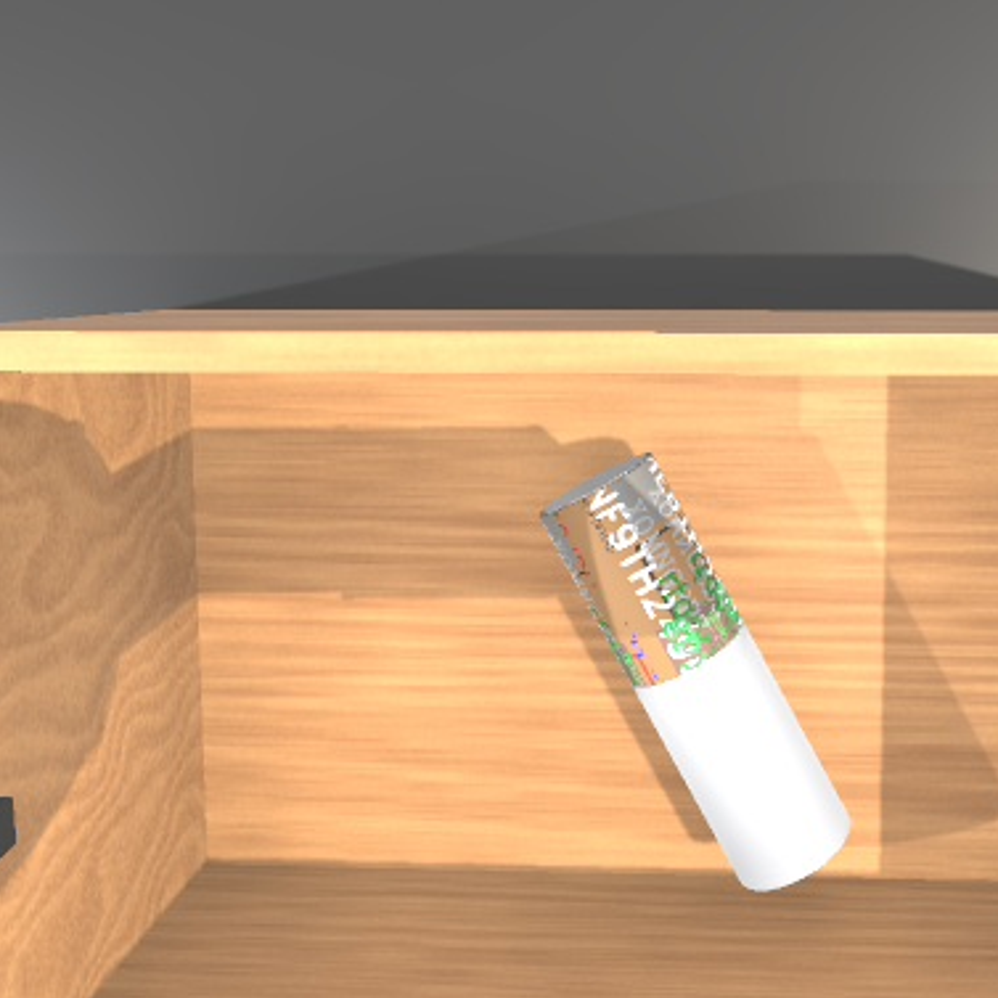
* **hand move to the surface at x=724, y=475:** right: 0.023 m, up: 0.020 m and forward: 0.081 m
* **the surface at x=141, y=647 forward separation from the fingertips along the gripper's pointing direction:** 0.065 m
* **axial distance tip to the battery:** 0.060 m
* **range to the bin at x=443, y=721 from gripper tips:** 0.090 m
* **the battery side relative to gripper (left/right):** right
* **the surface at x=141, y=647 L-R distance from jaws:** left: 0.070 m
